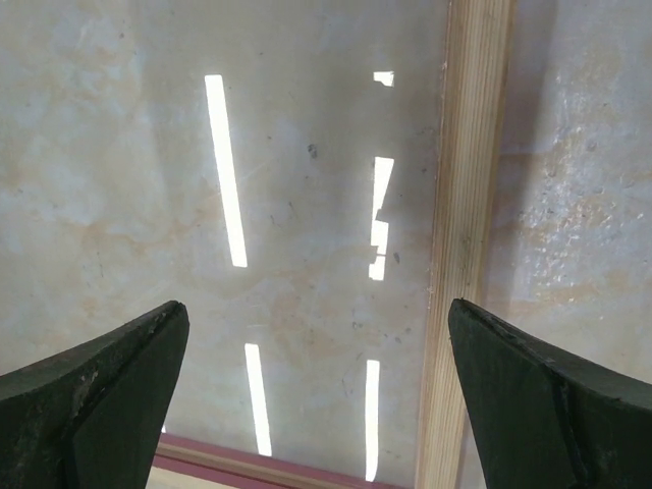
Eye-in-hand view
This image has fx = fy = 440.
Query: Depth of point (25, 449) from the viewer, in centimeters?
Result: 6.8 centimeters
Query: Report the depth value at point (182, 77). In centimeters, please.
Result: 18.2 centimeters
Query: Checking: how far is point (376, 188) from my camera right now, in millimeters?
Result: 178 millimeters
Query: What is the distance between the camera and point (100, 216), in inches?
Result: 8.8 inches
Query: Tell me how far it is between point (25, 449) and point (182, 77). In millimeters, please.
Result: 152 millimeters
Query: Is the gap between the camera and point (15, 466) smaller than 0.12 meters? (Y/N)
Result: Y
